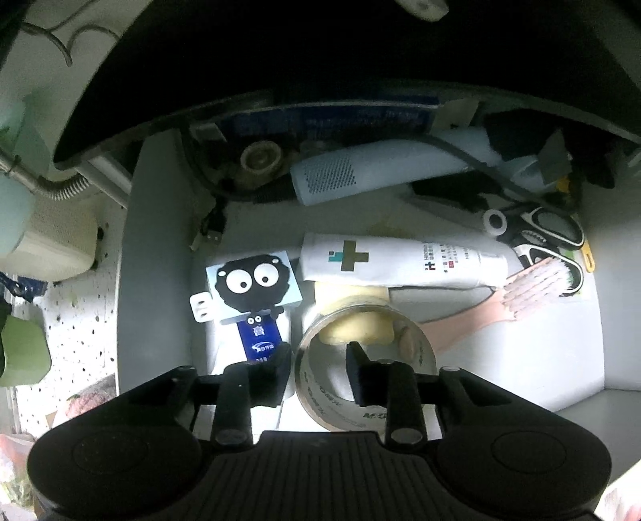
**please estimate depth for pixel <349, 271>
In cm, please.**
21.6cm

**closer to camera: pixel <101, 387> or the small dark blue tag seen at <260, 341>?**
The small dark blue tag seen at <260, 341>

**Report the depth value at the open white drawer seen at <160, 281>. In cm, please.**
18.7cm

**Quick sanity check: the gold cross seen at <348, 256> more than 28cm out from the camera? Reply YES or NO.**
NO

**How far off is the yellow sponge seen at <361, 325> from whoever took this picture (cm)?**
20.2cm

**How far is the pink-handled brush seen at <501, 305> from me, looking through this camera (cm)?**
20.6cm

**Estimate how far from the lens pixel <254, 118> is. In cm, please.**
21.9cm

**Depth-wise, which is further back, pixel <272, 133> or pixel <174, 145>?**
Pixel <272, 133>

